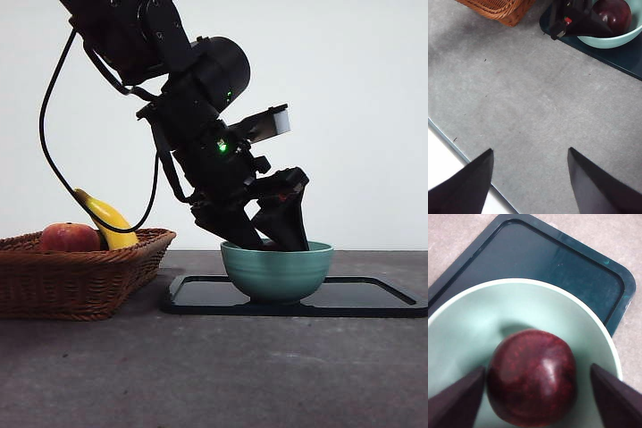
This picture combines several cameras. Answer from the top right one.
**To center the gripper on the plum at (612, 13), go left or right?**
From what I can see, right.

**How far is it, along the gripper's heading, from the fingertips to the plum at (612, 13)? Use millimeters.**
It's 193 mm.

